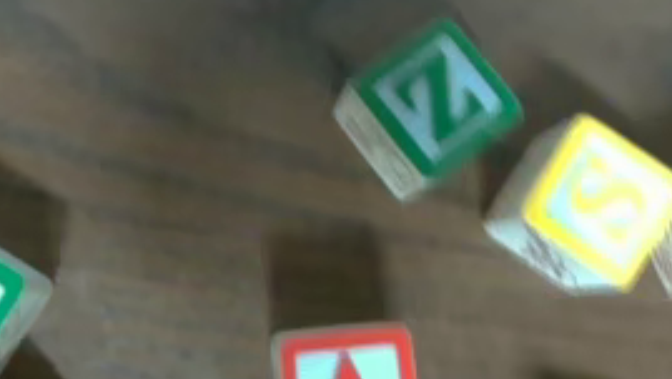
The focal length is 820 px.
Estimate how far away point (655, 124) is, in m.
0.224
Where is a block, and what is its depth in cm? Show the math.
Location: (425, 109)
Edges: (389, 56), (464, 163)
Apparent size = sqrt((464 - 389)^2 + (163 - 56)^2) = 131 px
Actual size: about 3.0 cm
Distance = focal length * actual size / apparent size = 820 * 3.0 / 131 = 18.8 cm
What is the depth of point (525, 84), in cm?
22.4
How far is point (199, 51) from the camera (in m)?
0.220
